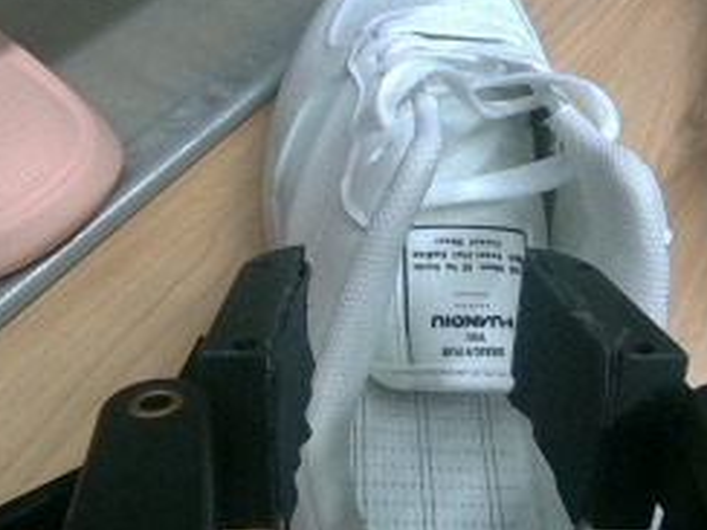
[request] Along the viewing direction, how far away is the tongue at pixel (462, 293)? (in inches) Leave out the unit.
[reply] 6.6
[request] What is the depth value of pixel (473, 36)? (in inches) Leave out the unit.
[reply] 7.7
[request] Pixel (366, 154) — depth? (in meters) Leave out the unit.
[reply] 0.142
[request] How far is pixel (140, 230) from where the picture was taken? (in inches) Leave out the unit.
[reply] 9.1
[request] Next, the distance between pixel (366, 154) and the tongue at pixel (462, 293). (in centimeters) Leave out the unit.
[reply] 4.8
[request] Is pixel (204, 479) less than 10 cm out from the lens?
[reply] Yes
